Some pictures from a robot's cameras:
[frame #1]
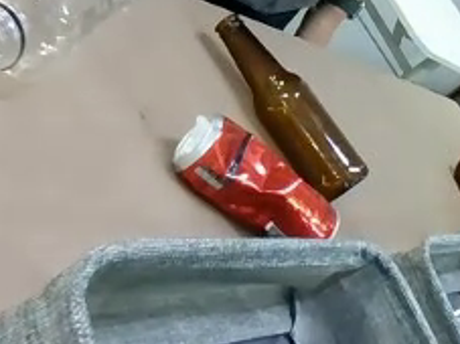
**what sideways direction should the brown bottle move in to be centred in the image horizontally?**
Left.

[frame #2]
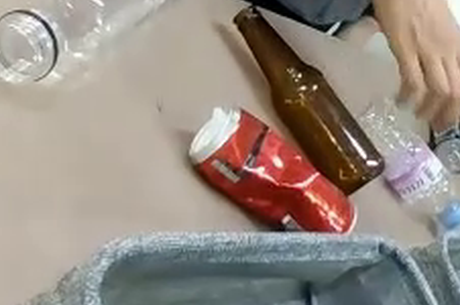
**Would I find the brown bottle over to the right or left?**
Right.

